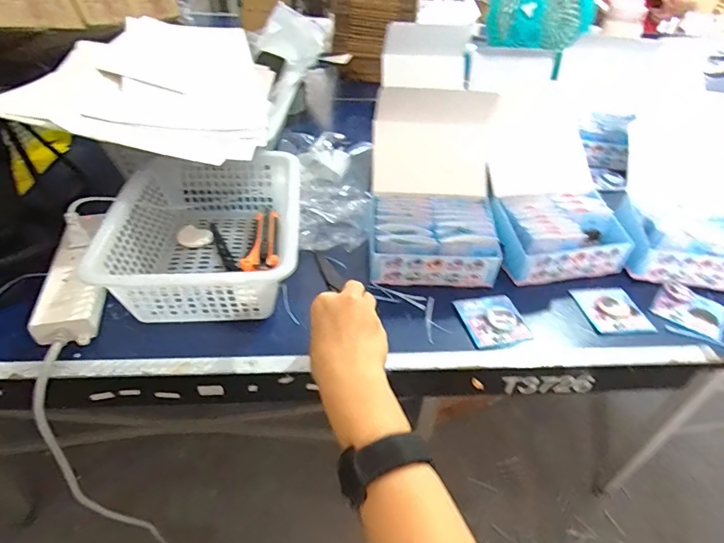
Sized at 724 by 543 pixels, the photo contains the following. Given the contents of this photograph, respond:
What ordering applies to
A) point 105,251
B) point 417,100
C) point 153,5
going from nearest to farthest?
point 105,251 → point 417,100 → point 153,5

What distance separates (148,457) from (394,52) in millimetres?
1064

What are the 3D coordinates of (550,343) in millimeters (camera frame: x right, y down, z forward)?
(200, 76, 471)

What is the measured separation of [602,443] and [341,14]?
1.256 meters

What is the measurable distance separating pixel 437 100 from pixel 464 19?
1109 millimetres

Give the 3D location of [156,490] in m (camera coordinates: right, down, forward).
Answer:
(-0.490, 0.522, 1.057)

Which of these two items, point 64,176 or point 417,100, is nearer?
point 417,100

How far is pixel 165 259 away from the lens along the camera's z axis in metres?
0.544

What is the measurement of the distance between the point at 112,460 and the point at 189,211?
0.775 metres

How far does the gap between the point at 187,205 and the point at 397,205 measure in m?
0.294

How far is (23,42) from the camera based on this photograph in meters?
0.711

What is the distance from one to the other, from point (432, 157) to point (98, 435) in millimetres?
746

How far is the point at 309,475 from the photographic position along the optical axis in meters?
1.109

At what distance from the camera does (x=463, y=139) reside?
58.3 centimetres

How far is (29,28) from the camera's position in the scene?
0.693 metres

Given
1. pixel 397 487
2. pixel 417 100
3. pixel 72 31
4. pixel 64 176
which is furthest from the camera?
pixel 72 31

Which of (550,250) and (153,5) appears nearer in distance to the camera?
(550,250)

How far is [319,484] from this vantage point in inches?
43.15

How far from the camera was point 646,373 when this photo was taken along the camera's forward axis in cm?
46.9

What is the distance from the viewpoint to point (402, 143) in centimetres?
57.7

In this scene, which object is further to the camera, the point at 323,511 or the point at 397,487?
the point at 323,511

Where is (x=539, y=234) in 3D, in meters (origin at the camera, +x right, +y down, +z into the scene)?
(0.204, -0.042, 0.509)

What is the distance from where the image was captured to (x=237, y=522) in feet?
3.421
